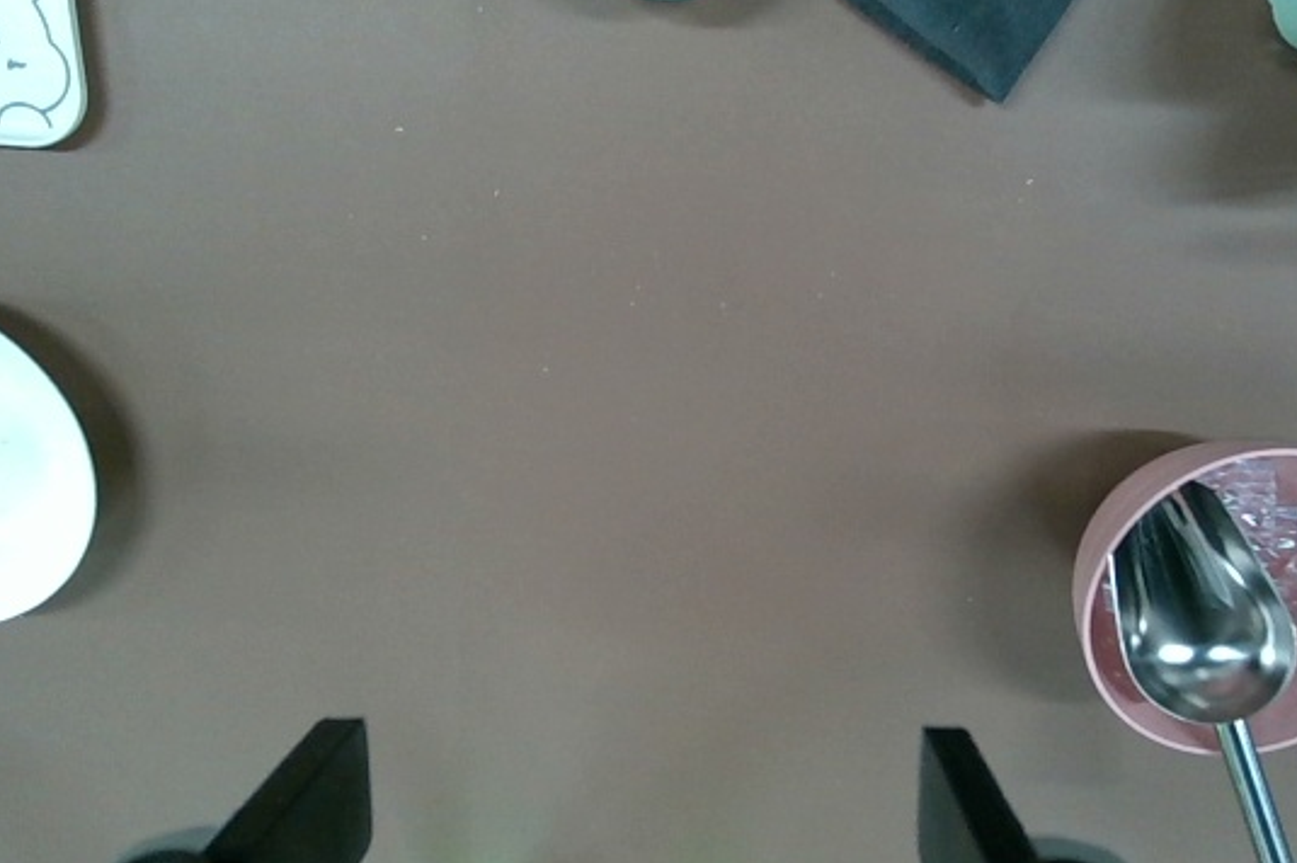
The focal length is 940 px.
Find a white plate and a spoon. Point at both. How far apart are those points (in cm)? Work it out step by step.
White plate: at (15, 498), depth: about 59.9 cm
Spoon: at (1206, 626), depth: about 56.1 cm
Gap in the image plane: about 75.1 cm
Depth gap = 59.9 - 56.1 = 3.8 cm
Total distance = sqrt(gap in the image plane^2 + depth gap^2) = sqrt(75.1^2 + 3.8^2) = 75.2 cm
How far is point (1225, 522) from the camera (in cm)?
55.8
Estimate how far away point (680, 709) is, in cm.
66.6
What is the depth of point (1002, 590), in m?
0.639
